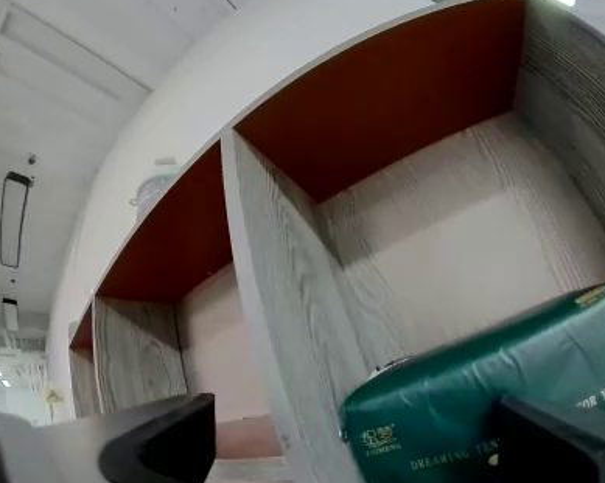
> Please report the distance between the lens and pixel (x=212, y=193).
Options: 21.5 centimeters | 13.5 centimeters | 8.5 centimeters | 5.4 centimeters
21.5 centimeters
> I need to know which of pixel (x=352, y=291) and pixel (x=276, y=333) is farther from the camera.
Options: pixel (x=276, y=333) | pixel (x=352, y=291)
pixel (x=352, y=291)
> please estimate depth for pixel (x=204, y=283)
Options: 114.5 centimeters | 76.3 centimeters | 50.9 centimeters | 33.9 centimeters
33.9 centimeters
